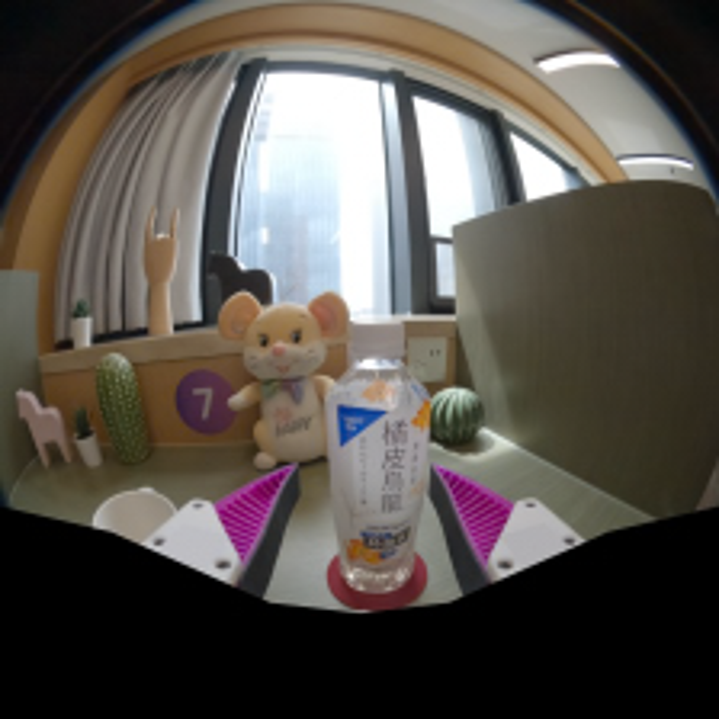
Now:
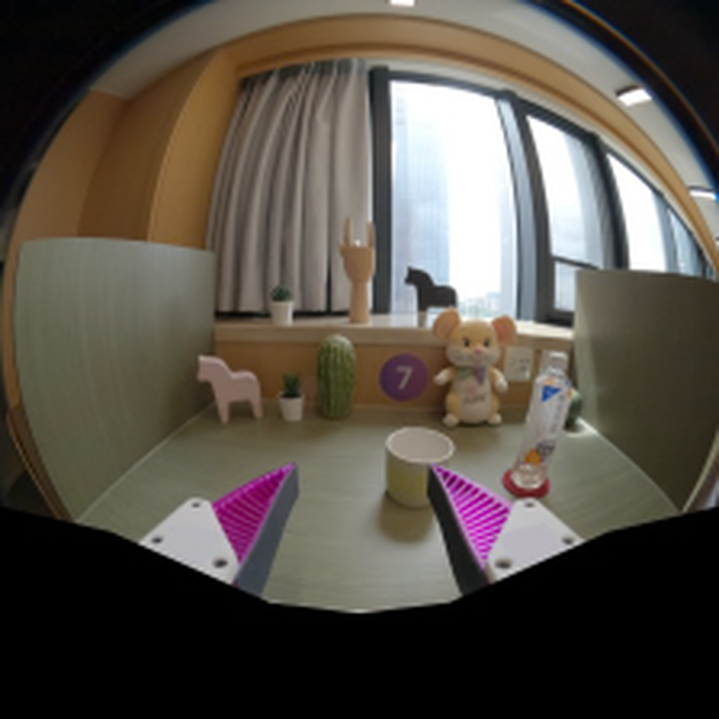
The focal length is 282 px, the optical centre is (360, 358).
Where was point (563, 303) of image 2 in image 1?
[448, 288]
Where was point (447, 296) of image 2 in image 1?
[258, 284]
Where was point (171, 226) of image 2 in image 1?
[29, 251]
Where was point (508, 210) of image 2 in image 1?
[378, 193]
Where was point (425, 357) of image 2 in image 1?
[225, 372]
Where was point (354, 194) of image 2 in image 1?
[185, 187]
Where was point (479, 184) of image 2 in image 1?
[343, 168]
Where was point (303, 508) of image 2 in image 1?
out of view
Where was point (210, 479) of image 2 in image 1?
out of view
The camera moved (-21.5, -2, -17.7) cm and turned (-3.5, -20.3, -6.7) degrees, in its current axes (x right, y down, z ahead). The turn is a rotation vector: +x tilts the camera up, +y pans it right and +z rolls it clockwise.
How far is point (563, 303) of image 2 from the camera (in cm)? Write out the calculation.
Same point in image 1: (448, 288)
Lens distortion: too large to triangulate
Depth ≈ 111.5 cm
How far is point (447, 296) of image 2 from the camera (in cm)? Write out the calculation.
Same point in image 1: (258, 284)
Lens distortion: too large to triangulate
Depth ≈ 68.3 cm
